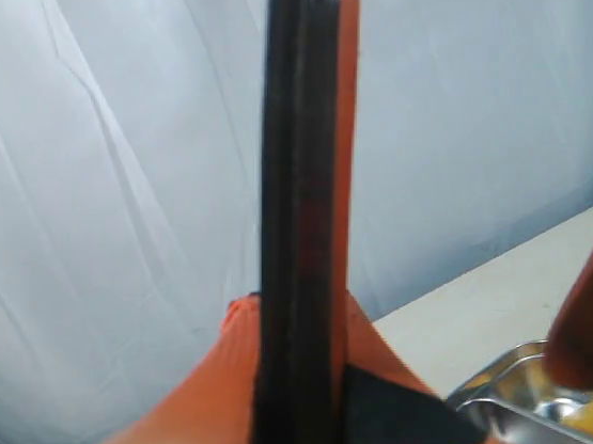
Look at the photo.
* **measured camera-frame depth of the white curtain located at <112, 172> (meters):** 0.715
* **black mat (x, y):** Not in this picture.
